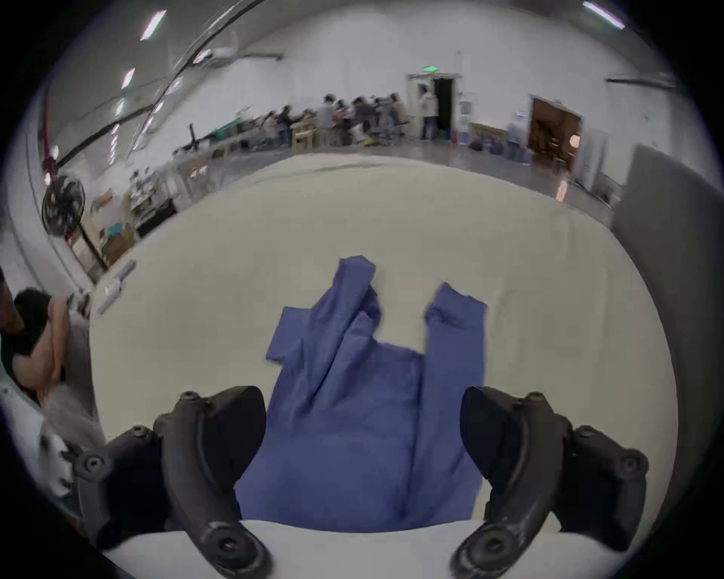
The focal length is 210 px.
Need to know the nearer one: the spot at pixel [331, 223] or the spot at pixel [175, 323].
the spot at pixel [175, 323]

Measure the straight-line distance from the spot at pixel [439, 114] to the spot at pixel [310, 200]. In cm, please. Don't use digits.
six hundred ninety-five centimetres

Estimate the true distance between the spot at pixel [331, 223] and the spot at pixel [223, 252]. In cm, please. Don't use digits.
twenty-eight centimetres

